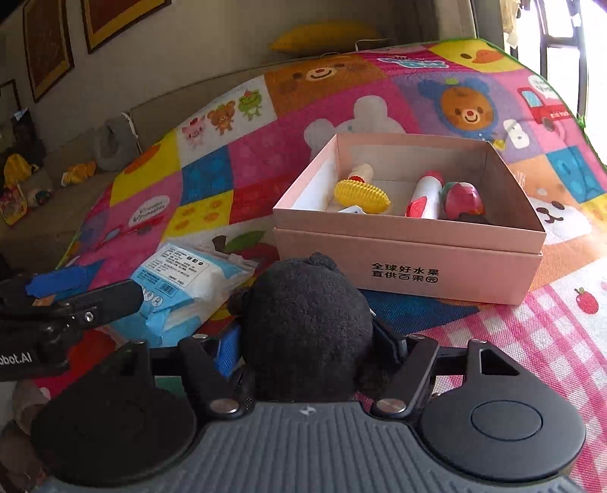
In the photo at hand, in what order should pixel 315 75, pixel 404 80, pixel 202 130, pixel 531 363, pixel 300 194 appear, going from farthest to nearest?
pixel 202 130, pixel 315 75, pixel 404 80, pixel 300 194, pixel 531 363

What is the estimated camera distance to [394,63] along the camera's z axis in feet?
1.327

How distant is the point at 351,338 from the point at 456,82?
445 mm

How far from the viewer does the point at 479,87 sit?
332 mm

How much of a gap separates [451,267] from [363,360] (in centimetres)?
10.9

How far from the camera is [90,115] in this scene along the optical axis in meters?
1.258

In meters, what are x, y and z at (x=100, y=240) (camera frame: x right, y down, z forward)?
(-0.379, -0.028, 0.416)

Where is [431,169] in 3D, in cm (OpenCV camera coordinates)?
(15.4, -10.7, 31.7)

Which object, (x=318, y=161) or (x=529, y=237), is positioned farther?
(x=318, y=161)

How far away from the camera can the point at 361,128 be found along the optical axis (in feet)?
1.235

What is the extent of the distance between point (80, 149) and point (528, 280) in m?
1.966

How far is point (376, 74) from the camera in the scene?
15.05 inches

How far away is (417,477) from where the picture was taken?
0.034m

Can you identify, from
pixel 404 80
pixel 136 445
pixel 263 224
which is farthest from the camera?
pixel 404 80

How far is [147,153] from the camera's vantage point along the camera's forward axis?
19.11 inches

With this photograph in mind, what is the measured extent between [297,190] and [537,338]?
227 mm

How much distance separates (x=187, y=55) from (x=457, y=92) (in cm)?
130.5

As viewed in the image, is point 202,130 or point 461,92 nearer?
point 461,92

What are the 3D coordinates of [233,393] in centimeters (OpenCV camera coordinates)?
(-1.8, 3.3, 6.0)

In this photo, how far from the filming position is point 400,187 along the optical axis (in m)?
0.333

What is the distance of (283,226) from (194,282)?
0.257ft

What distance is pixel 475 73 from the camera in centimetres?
34.9

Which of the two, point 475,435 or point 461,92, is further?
point 461,92
